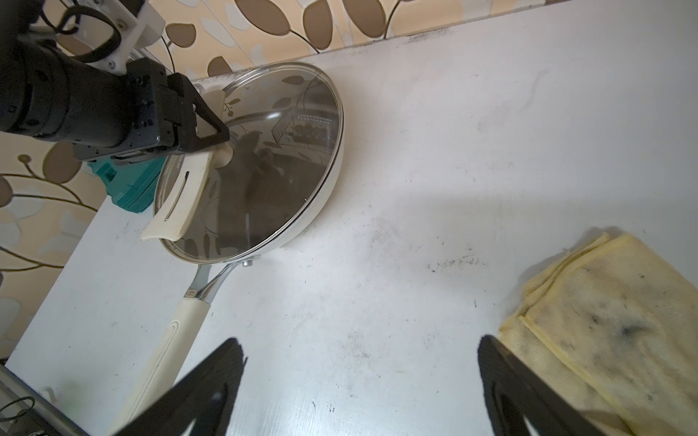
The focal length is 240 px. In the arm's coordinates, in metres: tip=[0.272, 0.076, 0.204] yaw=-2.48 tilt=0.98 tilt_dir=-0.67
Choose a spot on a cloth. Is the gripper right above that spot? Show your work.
Cloth: pixel (612, 332)
Spot straight below the gripper: (413, 351)
Gap right in the picture ≈ 0.171 m
Gap up in the picture ≈ 0.015 m
Picture right, in the arm's axes = (cos(yaw), sin(yaw)) = (cos(-2.48), sin(-2.48)) = (-0.789, -0.614)
Picture up, in the arm's axes = (-sin(yaw), cos(yaw)) = (0.614, -0.789)
Move = gap right × picture right + gap up × picture up = 0.171 × (-0.789, -0.614) + 0.015 × (0.614, -0.789) = (-0.126, -0.117) m
Goal = tip + move = (0.272, 0.076) + (-0.126, -0.117) = (0.146, -0.041) m
Length of the move = √((-0.126)² + (-0.117)²) = 0.172 m
Lined up (within 0.02 m)? 0.172 ≥ 0.02, so no
